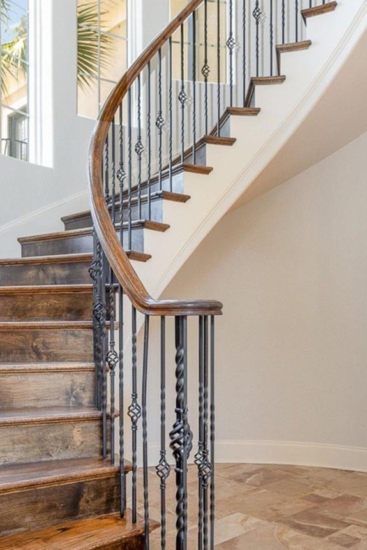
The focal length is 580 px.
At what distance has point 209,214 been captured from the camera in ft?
10.9

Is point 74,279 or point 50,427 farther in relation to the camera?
point 74,279

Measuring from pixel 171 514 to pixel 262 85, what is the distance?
2.47 meters

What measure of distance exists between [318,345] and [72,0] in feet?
9.69

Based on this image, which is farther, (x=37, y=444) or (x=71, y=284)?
(x=71, y=284)

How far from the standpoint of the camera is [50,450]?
2.06 metres

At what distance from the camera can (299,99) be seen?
333 centimetres

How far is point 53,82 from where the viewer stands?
13.3 ft

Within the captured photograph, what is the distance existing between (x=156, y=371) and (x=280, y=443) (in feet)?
3.46

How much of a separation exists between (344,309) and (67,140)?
7.40ft

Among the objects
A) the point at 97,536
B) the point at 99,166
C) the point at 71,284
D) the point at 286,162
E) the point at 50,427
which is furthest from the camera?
the point at 286,162

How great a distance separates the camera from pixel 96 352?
2275 mm

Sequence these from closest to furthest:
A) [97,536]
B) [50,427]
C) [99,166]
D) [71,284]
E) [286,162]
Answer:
[97,536] < [50,427] < [99,166] < [71,284] < [286,162]

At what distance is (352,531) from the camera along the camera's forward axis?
2751 mm

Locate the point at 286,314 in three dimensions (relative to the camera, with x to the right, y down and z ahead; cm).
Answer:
(75, 30, 418)

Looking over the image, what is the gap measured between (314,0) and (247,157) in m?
1.76

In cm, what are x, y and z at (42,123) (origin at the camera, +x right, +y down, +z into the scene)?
(-96, -101, 405)

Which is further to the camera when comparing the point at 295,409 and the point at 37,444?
the point at 295,409

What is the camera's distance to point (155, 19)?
467 centimetres

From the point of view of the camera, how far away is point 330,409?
13.0ft

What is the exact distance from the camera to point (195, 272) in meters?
4.22

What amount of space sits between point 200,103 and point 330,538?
3355 millimetres

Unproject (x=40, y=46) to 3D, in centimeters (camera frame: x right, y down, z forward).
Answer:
(-97, -153, 410)
